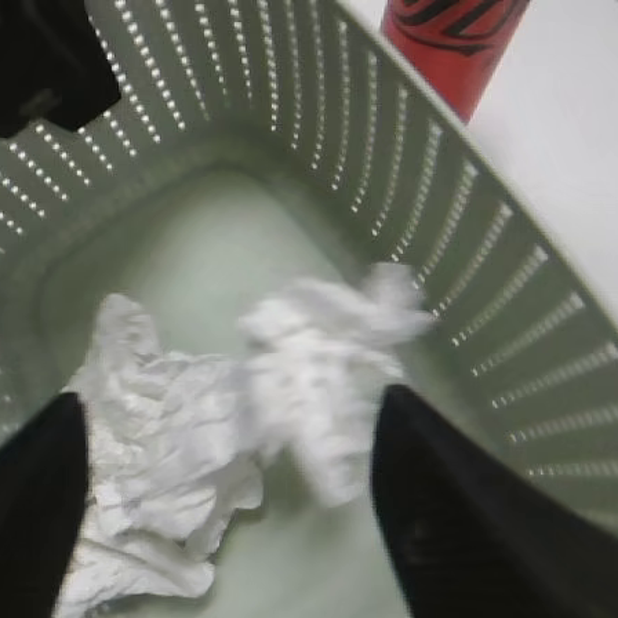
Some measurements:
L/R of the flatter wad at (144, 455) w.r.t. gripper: left
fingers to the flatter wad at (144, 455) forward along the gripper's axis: 13 centimeters
